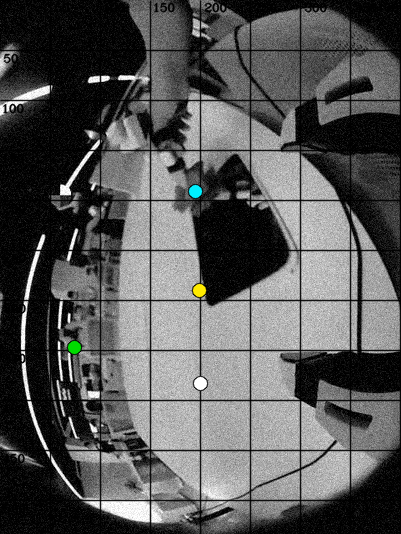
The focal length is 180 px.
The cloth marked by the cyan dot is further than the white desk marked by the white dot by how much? Roughly 2.4 inches.
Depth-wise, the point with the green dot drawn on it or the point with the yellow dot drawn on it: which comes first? The point with the yellow dot drawn on it.
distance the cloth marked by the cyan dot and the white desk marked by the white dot Roughly 14.0 inches.
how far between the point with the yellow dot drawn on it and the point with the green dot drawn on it Roughly 92.1 inches.
